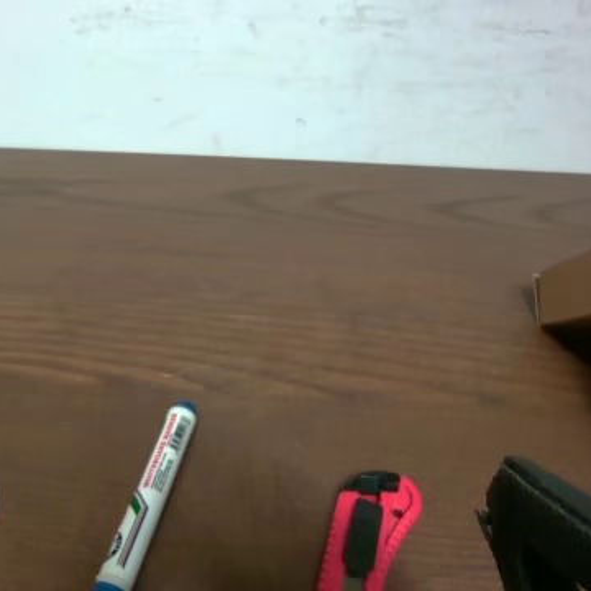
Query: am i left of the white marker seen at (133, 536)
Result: no
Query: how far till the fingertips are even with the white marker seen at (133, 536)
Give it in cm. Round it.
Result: around 9 cm
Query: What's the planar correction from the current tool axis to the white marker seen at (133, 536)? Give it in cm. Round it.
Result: left: 4 cm, down: 12 cm
